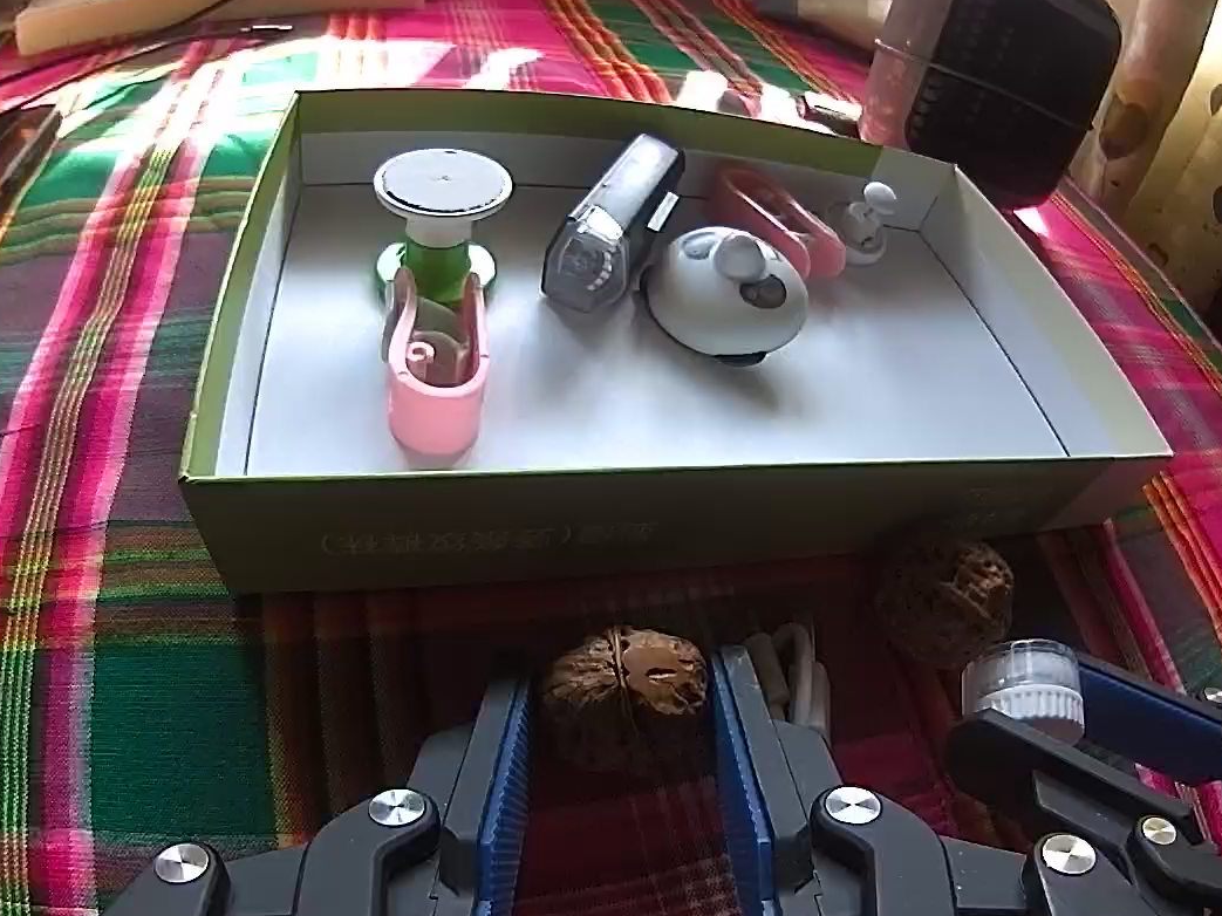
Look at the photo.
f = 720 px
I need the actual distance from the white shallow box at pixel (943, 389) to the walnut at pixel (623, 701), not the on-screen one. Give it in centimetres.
16 centimetres
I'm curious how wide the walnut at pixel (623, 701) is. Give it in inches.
1 inch
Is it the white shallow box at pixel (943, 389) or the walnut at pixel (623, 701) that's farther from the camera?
the white shallow box
